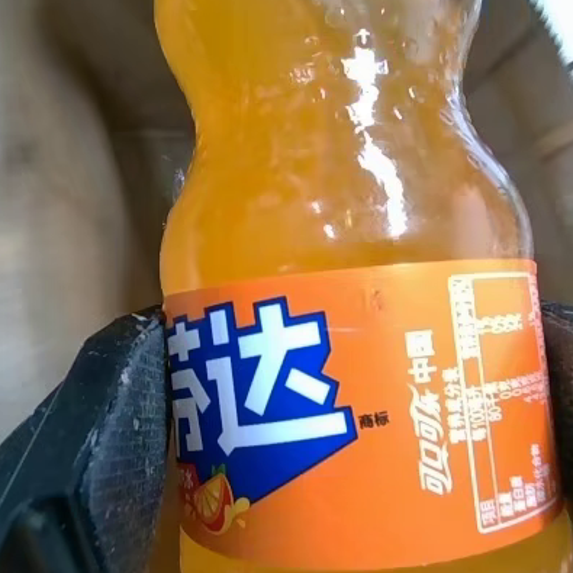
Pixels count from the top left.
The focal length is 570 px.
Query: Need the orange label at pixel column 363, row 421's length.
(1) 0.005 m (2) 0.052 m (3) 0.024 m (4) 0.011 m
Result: 2
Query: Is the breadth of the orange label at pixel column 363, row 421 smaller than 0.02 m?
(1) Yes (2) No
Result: 2
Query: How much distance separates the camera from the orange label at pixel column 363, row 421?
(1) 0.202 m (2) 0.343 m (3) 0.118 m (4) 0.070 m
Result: 4
